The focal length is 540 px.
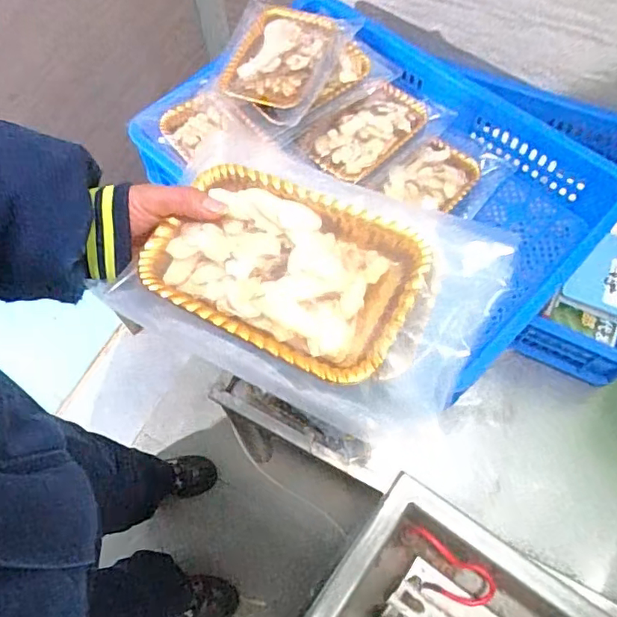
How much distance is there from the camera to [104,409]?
4.332 ft

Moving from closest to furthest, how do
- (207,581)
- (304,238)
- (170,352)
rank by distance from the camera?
(304,238) → (207,581) → (170,352)

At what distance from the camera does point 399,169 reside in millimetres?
824

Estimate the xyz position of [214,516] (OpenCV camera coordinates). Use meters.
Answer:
(-0.214, 0.475, 1.199)

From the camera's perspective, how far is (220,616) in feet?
3.545

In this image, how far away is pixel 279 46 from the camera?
77.4 centimetres

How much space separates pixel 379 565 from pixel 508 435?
419 millimetres

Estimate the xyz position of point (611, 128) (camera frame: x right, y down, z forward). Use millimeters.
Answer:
(468, -278, 869)

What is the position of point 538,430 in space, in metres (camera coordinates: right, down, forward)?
(0.341, 0.183, 0.813)

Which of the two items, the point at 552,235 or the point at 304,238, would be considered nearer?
the point at 304,238

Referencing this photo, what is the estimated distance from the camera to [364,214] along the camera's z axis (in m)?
0.380

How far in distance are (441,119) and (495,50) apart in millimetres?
192

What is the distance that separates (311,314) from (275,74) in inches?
20.74

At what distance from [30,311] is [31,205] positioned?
45.71 inches

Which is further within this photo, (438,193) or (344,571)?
(438,193)

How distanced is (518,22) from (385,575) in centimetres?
82.1

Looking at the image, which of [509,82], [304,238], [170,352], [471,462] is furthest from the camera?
[170,352]

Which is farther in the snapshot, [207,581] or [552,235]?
[207,581]

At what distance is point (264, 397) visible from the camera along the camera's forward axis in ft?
2.590

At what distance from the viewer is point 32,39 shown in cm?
79.4

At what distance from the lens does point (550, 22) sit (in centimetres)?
83.5

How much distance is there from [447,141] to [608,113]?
10.57 inches

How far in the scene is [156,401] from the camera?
1.285m
